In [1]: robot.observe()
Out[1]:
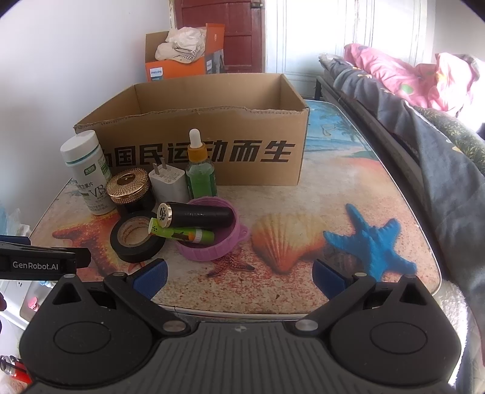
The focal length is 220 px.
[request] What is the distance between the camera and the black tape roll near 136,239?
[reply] 229 millimetres
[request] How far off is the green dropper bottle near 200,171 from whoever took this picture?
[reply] 241 millimetres
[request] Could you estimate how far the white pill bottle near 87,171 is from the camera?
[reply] 219 millimetres
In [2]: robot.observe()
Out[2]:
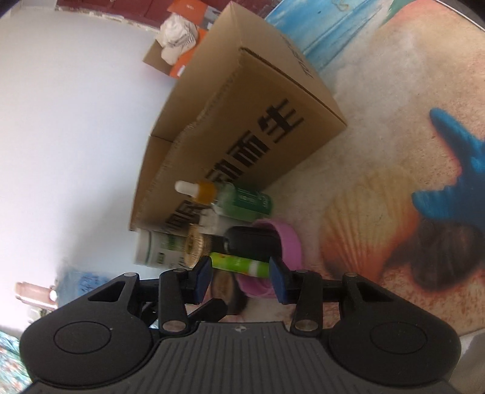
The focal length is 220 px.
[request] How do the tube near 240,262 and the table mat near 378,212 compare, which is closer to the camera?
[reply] the table mat
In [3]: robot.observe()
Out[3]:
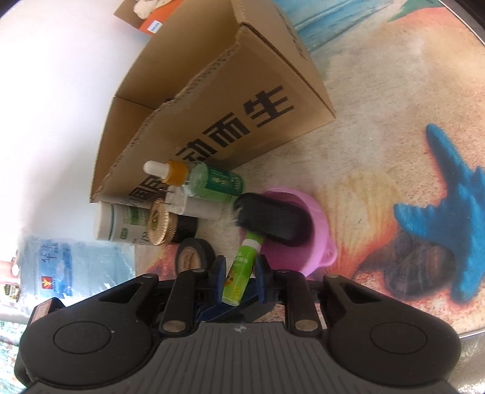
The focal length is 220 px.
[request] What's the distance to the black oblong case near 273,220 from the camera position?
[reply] 135 millimetres
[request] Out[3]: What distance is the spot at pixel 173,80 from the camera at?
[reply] 326 millimetres
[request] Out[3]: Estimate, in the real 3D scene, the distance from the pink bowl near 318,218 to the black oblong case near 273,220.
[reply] 38 millimetres
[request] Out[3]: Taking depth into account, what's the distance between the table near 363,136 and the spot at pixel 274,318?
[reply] 159 millimetres
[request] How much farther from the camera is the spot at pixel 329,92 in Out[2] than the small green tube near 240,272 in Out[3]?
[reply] 60 millimetres
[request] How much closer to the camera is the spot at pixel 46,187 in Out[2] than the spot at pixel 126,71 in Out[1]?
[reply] 378 millimetres
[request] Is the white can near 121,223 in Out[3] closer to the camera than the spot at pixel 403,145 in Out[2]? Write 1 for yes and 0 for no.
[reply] 0
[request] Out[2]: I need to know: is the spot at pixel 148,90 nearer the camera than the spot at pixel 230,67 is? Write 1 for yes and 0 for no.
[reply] 0
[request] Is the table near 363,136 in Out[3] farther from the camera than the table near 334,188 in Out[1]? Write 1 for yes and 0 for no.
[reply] 0
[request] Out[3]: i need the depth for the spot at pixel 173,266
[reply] 290 millimetres
